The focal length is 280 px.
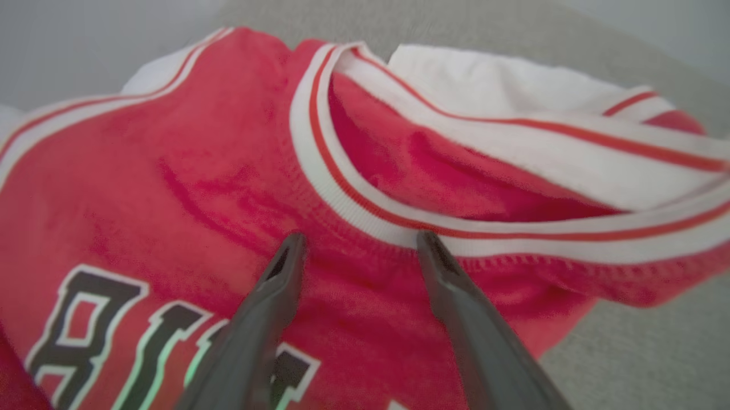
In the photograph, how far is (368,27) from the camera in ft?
0.679

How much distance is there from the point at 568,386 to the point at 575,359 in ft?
0.038

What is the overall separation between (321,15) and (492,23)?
5.18 inches

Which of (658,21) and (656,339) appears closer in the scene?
(656,339)

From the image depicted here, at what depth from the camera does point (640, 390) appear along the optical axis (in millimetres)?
110

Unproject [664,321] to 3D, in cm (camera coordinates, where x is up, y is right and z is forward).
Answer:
(-5.7, 13.7, 11.9)

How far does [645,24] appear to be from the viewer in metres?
0.287

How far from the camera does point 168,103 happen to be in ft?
0.440

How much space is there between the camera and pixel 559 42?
0.648ft

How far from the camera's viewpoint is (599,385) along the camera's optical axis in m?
0.112

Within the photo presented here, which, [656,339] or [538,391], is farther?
[656,339]

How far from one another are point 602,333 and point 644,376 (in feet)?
0.078

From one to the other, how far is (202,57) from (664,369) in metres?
0.274

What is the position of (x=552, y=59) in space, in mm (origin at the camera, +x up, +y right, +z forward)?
(96, 130, 189)

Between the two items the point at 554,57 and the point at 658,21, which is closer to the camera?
the point at 554,57

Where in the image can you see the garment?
(170, 165)

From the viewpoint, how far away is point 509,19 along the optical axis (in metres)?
0.208

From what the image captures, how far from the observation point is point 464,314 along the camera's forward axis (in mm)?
72
